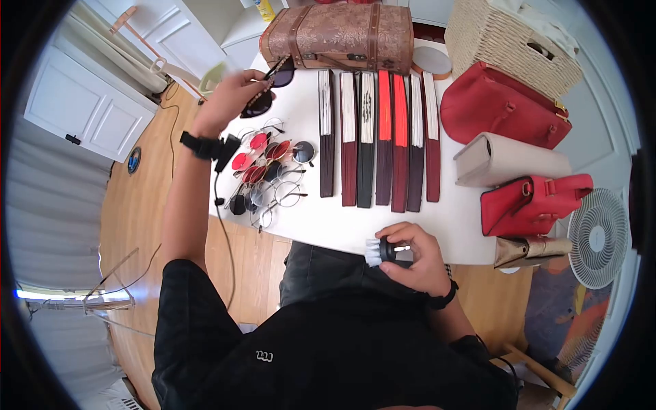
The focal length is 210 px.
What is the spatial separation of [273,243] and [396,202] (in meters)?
0.95

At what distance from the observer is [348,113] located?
42.3 centimetres

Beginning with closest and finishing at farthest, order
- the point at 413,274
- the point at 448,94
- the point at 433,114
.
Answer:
the point at 413,274 → the point at 448,94 → the point at 433,114

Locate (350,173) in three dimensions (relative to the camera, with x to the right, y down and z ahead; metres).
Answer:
(0.048, -0.056, 0.407)

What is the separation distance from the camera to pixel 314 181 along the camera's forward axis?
1.419 feet

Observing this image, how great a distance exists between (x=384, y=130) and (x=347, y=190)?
148mm

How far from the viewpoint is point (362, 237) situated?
391 mm

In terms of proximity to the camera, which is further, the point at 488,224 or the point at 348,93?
the point at 348,93

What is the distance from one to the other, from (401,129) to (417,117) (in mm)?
51

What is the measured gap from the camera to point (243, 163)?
0.45 metres

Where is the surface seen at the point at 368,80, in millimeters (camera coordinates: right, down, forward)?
(100, -285, 423)

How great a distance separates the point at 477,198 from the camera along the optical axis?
35.3 cm

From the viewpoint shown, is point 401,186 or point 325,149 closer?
point 401,186

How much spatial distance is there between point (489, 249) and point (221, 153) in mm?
556

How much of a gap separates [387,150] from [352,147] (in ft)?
0.23

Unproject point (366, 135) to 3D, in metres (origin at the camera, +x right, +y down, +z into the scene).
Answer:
(0.083, -0.137, 0.409)

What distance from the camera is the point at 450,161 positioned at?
37.7 centimetres

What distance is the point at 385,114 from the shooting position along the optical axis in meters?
0.41

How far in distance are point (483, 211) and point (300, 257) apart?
0.45 metres

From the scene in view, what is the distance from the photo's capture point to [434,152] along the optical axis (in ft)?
1.25

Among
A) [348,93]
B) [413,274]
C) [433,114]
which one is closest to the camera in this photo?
[413,274]

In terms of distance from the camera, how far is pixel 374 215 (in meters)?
0.39

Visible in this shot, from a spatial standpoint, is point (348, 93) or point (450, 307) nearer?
point (450, 307)
